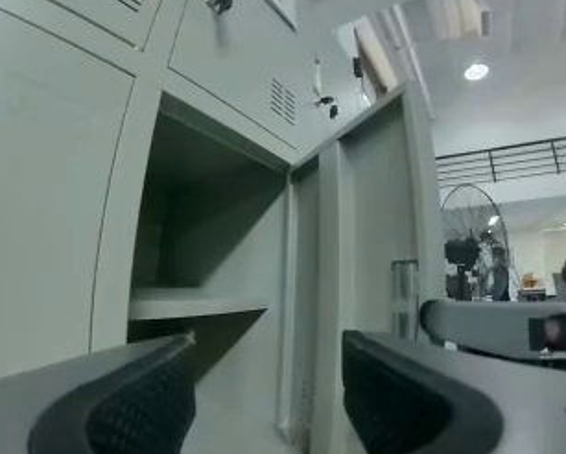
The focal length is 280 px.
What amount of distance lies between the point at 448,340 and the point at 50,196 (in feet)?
0.931

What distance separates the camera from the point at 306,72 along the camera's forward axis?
51.1 cm

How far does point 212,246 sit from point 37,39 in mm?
447

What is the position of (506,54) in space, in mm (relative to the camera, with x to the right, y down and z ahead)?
(4289, -3165, 3911)

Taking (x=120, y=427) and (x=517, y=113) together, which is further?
(x=517, y=113)

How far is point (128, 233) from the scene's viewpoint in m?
0.213

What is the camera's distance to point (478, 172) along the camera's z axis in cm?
566.0

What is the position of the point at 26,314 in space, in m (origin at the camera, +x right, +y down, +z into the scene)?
(-0.173, 0.064, 0.144)

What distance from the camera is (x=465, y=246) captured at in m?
1.532

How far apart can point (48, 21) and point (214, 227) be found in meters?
0.441

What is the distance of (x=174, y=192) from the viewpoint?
25.73 inches

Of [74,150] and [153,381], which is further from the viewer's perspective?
[74,150]

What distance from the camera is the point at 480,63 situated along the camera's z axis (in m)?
4.363

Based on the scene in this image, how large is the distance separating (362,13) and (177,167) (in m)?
1.581

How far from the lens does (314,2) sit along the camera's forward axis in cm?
133.4

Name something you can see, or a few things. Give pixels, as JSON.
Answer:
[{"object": "door", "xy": [371, 222]}]

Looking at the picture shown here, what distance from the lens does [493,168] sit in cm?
541.6
